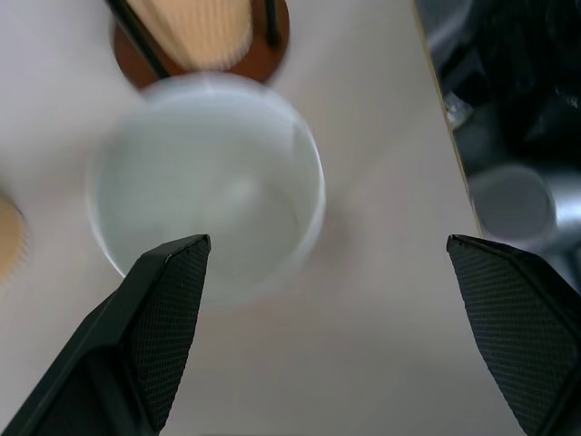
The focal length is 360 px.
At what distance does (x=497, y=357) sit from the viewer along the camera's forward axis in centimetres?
8.0

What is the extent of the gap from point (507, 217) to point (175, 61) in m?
0.293

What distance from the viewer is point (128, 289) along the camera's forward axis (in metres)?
0.067

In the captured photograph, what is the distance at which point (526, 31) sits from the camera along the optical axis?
27.9 centimetres

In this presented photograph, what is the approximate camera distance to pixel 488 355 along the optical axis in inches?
3.31

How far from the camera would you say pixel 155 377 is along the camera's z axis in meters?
0.067

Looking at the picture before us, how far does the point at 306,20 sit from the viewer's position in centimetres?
22.1

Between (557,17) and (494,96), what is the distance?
7.3 cm

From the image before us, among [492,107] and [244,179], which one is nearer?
[244,179]

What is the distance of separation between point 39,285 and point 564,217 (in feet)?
1.261

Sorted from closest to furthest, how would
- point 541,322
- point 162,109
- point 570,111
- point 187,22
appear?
point 541,322, point 162,109, point 187,22, point 570,111

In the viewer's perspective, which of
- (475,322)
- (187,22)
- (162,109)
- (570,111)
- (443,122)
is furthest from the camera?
(570,111)

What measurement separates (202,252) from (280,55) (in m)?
0.156

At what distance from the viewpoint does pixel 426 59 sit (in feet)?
0.703

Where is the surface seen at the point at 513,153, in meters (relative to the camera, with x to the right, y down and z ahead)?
(0.199, -0.060, 0.317)

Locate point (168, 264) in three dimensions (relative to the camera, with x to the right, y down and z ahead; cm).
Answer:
(-2.5, 0.9, 7.4)

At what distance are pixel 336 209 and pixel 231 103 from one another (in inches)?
3.71

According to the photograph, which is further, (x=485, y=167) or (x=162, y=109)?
(x=485, y=167)

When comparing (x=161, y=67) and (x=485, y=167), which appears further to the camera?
(x=485, y=167)

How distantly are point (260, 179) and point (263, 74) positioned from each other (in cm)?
6.8

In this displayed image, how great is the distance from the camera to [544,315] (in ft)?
0.212

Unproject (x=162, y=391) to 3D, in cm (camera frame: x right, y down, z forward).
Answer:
(-2.5, 3.3, 6.9)

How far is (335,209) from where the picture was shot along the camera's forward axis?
0.656 feet
